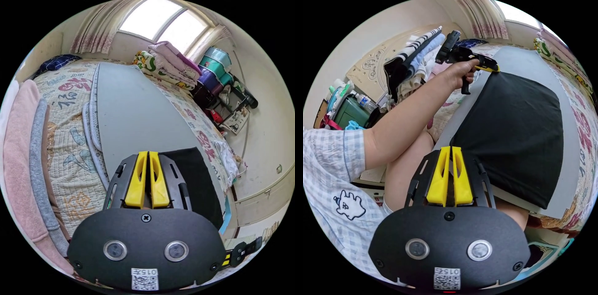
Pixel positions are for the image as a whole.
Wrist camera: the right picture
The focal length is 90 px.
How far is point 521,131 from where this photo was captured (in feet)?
0.589

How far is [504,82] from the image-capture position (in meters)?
0.261

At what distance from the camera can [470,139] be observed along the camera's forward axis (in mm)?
236

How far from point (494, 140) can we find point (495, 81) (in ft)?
0.982

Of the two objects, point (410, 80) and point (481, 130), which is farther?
point (410, 80)

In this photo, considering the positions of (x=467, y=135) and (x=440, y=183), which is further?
(x=467, y=135)

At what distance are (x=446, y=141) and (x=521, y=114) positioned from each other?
0.845 feet

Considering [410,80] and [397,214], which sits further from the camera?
[410,80]

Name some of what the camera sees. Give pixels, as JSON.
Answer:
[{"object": "grey board", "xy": [573, 160]}]

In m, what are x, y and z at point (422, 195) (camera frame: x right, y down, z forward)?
(-0.021, 0.036, 0.062)

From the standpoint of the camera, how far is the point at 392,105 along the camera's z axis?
633mm

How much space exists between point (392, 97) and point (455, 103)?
48.5cm

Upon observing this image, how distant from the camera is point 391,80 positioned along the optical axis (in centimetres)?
32.7

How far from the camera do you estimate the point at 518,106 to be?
0.209 meters

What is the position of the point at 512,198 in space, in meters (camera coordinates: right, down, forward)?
(0.144, 0.108, 0.147)

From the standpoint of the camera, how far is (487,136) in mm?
218

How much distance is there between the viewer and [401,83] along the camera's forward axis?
34.2cm

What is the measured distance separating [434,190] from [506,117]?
26.4 cm
